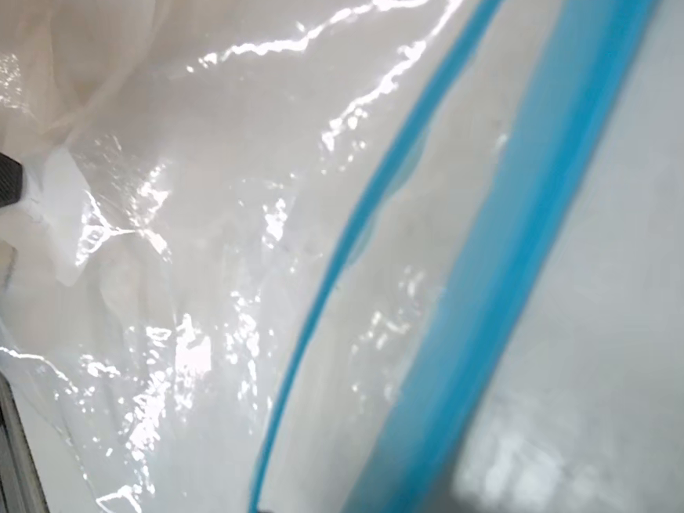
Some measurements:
Which of the spot at pixel 551,131 and the spot at pixel 226,217 is at the front, depth-wise?
The spot at pixel 551,131.
Tell me if the spot at pixel 663,305 is nearer to the camera than 3 centimetres. True or false?
False.
From the camera, how far is the spot at pixel 536,280, in centimetres?
About 8.1 centimetres.
Say how far the spot at pixel 588,133 is from the spot at pixel 226,217. Use centimetres.
About 7.8 centimetres.
Please report the distance between the lens and the spot at pixel 561,502. Use centimetres.
About 7.9 centimetres.
I want to know how far the spot at pixel 551,131 is from the spot at pixel 536,280. Use centimetres.
About 1.9 centimetres.
camera to the spot at pixel 588,133 distance pls
Use centimetres.
About 7.5 centimetres.
